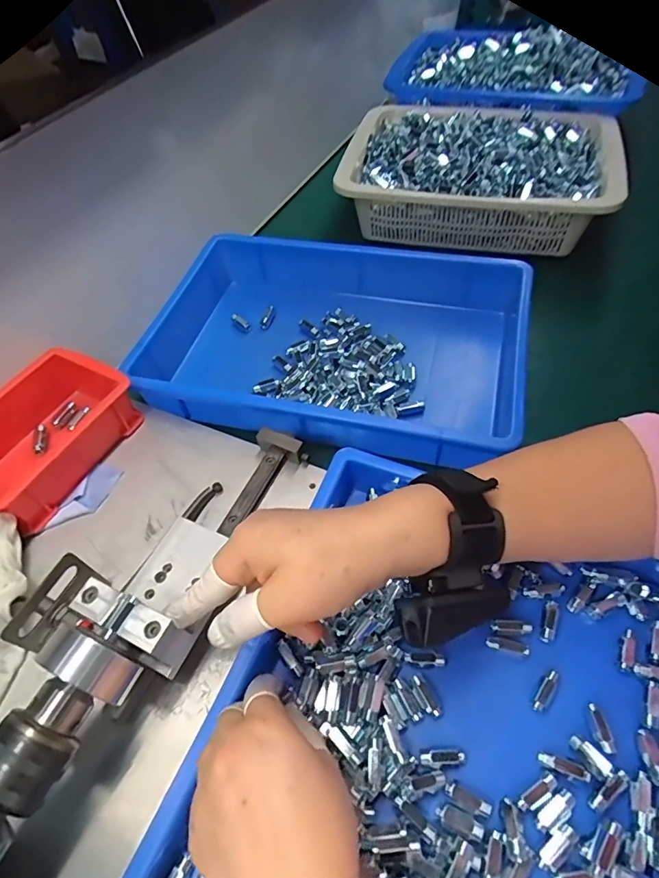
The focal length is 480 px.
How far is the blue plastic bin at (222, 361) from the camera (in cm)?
50.4
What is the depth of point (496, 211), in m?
0.586
